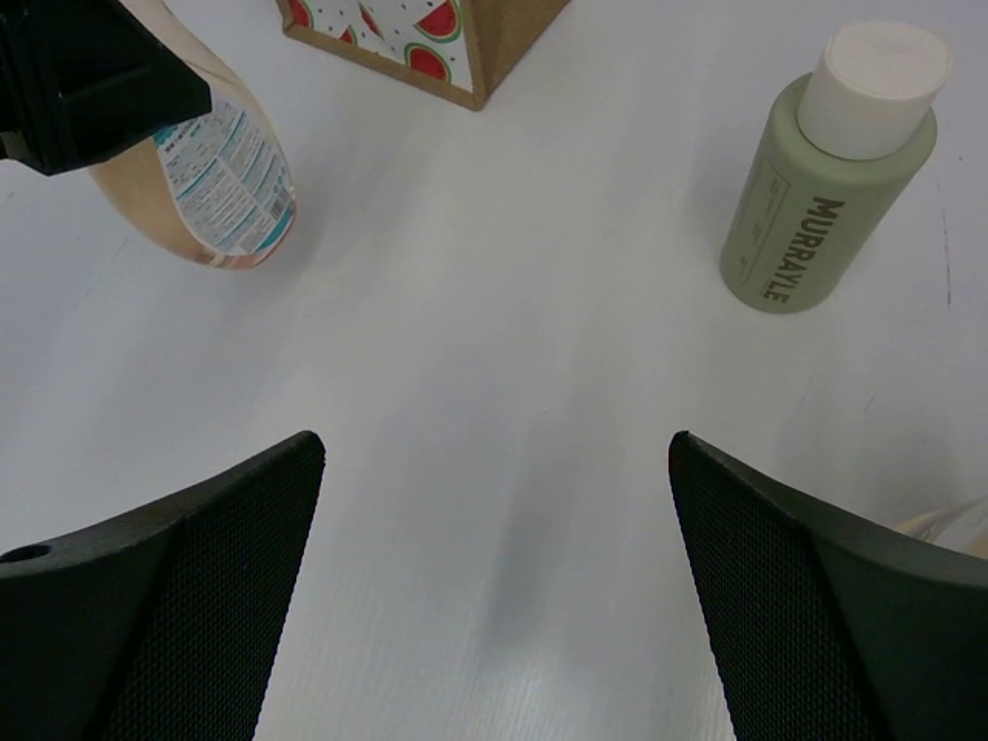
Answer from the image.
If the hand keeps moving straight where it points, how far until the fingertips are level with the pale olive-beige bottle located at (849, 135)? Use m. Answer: The approach depth from the fingertips to the pale olive-beige bottle located at (849, 135) is about 0.152 metres.
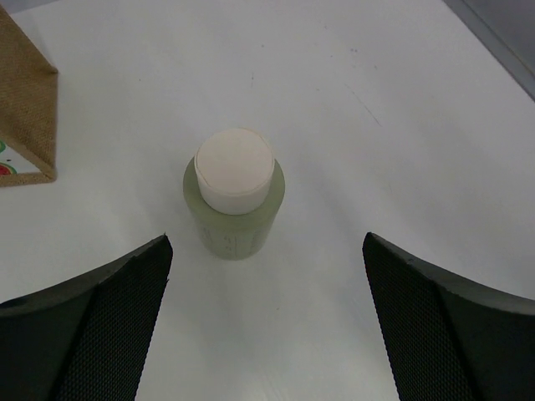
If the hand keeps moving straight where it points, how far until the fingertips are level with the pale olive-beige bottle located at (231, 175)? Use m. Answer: The approach depth from the fingertips to the pale olive-beige bottle located at (231, 175) is about 0.051 metres.
